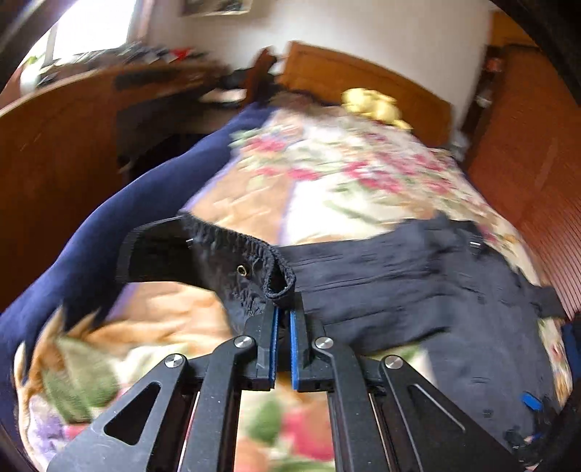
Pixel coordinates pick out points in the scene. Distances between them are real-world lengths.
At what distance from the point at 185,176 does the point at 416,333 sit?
419 mm

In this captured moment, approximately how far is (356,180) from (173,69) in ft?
3.59

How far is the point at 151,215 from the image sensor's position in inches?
10.27

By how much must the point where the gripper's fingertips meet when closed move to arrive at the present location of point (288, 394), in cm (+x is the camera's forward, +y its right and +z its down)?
(2.8, 0.4, 9.3)

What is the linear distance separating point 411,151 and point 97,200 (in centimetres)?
156.9

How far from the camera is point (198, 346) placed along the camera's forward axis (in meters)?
0.17

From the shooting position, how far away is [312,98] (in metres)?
1.25

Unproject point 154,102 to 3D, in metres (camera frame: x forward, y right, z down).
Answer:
(0.792, -0.633, -0.686)

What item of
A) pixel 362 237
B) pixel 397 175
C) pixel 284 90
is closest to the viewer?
pixel 362 237

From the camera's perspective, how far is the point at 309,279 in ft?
0.81

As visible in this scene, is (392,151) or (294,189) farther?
(392,151)

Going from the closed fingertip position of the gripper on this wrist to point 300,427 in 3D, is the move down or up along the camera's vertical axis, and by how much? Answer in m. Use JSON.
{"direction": "down", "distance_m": 0.114}

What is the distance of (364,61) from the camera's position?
46.59 inches

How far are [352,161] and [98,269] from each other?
67.2 centimetres

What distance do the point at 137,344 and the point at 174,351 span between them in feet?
0.12

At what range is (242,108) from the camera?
907 millimetres

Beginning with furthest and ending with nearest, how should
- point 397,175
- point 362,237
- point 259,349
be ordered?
point 397,175, point 362,237, point 259,349

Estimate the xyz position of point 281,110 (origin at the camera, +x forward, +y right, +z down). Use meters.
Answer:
(0.971, -0.016, -0.663)

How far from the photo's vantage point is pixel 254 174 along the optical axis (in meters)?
0.43

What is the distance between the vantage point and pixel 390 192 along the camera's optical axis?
1.727 feet

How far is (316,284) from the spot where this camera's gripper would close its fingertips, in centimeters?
12.0

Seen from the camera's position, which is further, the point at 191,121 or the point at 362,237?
the point at 191,121

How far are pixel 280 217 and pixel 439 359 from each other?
30.1 centimetres

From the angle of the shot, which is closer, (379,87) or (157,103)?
(157,103)

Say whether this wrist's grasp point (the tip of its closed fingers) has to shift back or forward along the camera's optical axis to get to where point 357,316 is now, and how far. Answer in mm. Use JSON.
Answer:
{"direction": "forward", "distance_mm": 90}

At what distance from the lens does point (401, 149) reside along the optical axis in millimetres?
1064

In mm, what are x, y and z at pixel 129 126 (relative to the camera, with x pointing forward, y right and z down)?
(711, -686, -516)
